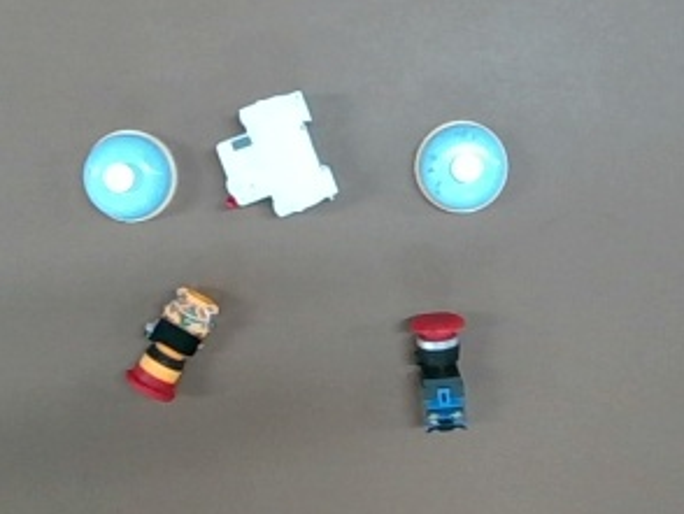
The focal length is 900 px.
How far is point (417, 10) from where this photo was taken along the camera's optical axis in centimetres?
62.4

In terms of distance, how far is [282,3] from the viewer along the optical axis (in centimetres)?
62.5

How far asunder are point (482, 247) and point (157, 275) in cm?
23.4

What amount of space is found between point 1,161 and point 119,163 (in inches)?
4.01

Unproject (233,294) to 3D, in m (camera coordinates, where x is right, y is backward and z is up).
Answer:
(-0.077, -0.650, -0.026)

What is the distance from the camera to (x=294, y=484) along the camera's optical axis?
66.6cm

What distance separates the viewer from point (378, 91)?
2.071ft

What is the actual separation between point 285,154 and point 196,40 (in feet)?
0.353

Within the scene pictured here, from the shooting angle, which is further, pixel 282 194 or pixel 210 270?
pixel 210 270

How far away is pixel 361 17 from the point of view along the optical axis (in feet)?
2.051

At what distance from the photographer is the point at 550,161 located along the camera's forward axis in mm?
634

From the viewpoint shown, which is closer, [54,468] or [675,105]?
[675,105]

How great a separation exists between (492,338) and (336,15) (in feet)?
0.836

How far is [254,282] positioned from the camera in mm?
649

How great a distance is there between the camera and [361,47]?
628 millimetres

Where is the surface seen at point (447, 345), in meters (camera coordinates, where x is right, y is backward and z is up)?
(0.073, -0.615, -0.060)

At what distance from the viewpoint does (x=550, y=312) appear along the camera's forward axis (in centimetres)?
64.7

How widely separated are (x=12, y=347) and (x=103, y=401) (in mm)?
76

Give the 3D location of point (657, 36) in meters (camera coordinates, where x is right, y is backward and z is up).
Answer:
(0.221, -0.621, 0.155)

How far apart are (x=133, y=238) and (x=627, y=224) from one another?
352 mm
